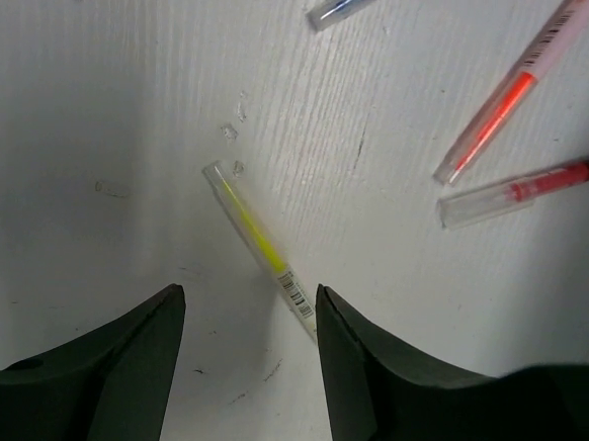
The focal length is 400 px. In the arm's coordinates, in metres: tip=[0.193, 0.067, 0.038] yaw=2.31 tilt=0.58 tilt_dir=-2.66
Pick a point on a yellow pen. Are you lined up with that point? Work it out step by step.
Yellow pen: at (248, 225)
Where the gripper would land: (240, 264)
Gap right in the picture ~ 0.003 m
Gap up in the picture ~ 0.019 m
Picture right, in the arm's axes = (cos(yaw), sin(yaw)) = (cos(2.31), sin(2.31)) = (-0.674, 0.739)
Picture up, in the arm's axes = (-sin(yaw), cos(yaw)) = (-0.739, -0.674)
Move = gap right * picture right + gap up * picture up = 0.003 * (-0.674, 0.739) + 0.019 * (-0.739, -0.674) = (-0.016, -0.011) m
Target = tip + move = (0.193, 0.067) + (-0.016, -0.011) = (0.177, 0.056) m
Length of the move = sqrt((-0.016)**2 + (-0.011)**2) = 0.019 m
Lined up (within 0.02 m)? 0.019 < 0.02, so yes
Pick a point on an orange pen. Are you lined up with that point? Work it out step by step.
Orange pen: at (565, 25)
Where the gripper would land: (240, 264)
Gap right in the picture ~ 0.132 m
Gap up in the picture ~ 0.099 m
Picture right, in the arm's axes = (cos(yaw), sin(yaw)) = (cos(2.31), sin(2.31)) = (-0.674, 0.739)
Picture up, in the arm's axes = (-sin(yaw), cos(yaw)) = (-0.739, -0.674)
Move = gap right * picture right + gap up * picture up = 0.132 * (-0.674, 0.739) + 0.099 * (-0.739, -0.674) = (-0.162, 0.031) m
Target = tip + move = (0.193, 0.067) + (-0.162, 0.031) = (0.031, 0.098) m
Length of the move = sqrt((-0.162)**2 + 0.031**2) = 0.165 m
Lined up (within 0.02 m)? 0.165 >= 0.02, so no
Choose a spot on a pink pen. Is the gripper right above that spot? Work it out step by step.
Pink pen: at (509, 196)
Where the gripper would land: (240, 264)
Gap right in the picture ~ 0.123 m
Gap up in the picture ~ 0.029 m
Picture right, in the arm's axes = (cos(yaw), sin(yaw)) = (cos(2.31), sin(2.31)) = (-0.674, 0.739)
Picture up, in the arm's axes = (-sin(yaw), cos(yaw)) = (-0.739, -0.674)
Move = gap right * picture right + gap up * picture up = 0.123 * (-0.674, 0.739) + 0.029 * (-0.739, -0.674) = (-0.104, 0.071) m
Target = tip + move = (0.193, 0.067) + (-0.104, 0.071) = (0.089, 0.138) m
Length of the move = sqrt((-0.104)**2 + 0.071**2) = 0.126 m
Lined up (within 0.02 m)? 0.126 >= 0.02, so no
